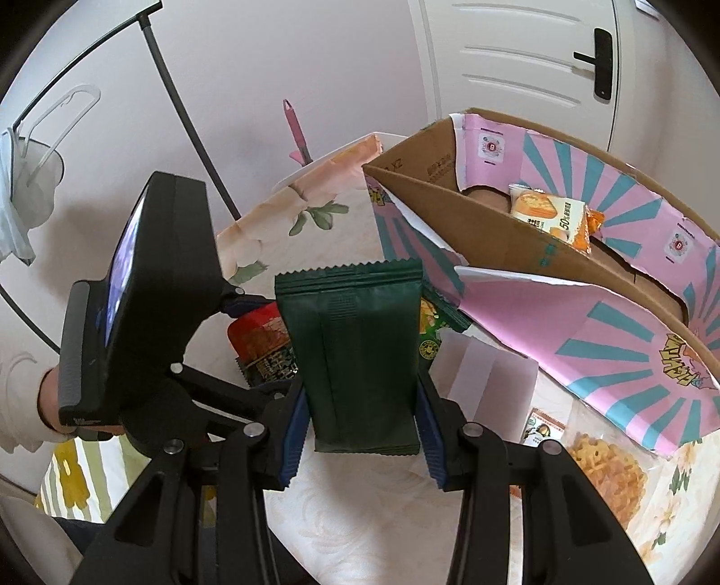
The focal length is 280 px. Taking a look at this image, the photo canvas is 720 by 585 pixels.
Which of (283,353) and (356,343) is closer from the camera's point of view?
(356,343)

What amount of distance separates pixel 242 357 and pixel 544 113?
3.785 feet

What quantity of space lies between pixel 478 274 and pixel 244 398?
0.454ft

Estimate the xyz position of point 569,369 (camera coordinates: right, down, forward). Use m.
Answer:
(0.138, 0.041, 0.141)

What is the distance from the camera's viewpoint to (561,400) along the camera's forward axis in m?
0.144

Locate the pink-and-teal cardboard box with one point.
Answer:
(608, 324)

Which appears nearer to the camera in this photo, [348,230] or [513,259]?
[513,259]

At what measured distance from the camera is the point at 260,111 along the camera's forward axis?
0.598m

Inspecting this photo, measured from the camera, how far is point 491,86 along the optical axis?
71.7 centimetres

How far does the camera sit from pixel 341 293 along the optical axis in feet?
0.295

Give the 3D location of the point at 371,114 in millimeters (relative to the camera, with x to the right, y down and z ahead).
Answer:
(39, -713, 842)

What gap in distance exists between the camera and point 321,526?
133mm

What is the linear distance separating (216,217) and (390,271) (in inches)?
30.47

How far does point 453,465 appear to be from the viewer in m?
0.063

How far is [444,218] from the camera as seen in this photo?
144mm

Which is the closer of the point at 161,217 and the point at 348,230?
the point at 161,217

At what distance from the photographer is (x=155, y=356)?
0.073 meters

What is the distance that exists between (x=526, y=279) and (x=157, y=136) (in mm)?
780

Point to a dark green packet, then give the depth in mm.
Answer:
[360,356], 98 mm

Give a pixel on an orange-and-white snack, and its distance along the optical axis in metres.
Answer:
[551, 216], 0.175 metres
